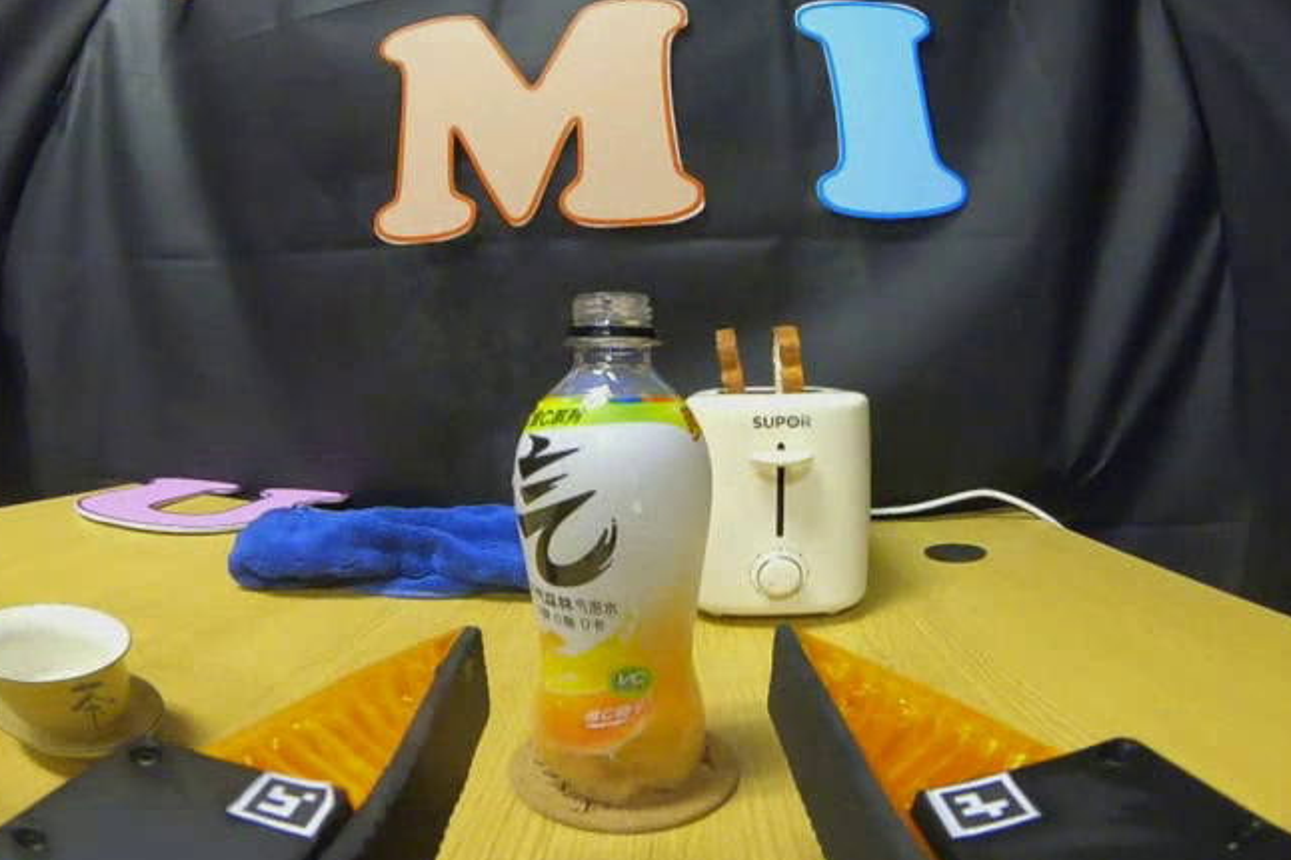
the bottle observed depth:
17.9 cm
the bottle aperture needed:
5.5 cm
